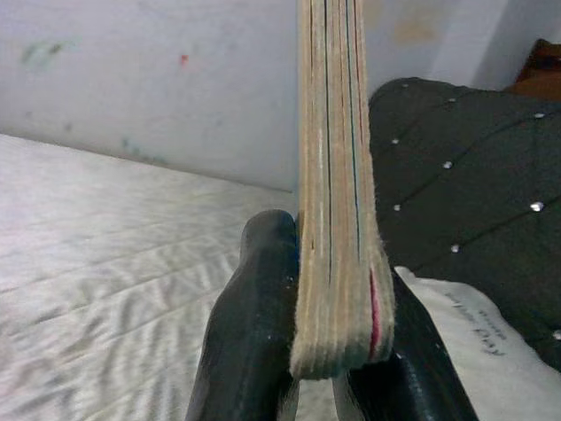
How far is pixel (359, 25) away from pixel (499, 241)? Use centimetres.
Approximately 83.6 centimetres.
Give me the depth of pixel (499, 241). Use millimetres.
Approximately 776 millimetres.
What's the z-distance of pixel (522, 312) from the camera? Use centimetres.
Approximately 70.5 centimetres.
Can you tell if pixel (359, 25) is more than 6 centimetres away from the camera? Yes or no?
Yes.
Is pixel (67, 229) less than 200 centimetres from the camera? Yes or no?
Yes.
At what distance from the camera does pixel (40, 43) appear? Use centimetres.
Approximately 112.7 centimetres.
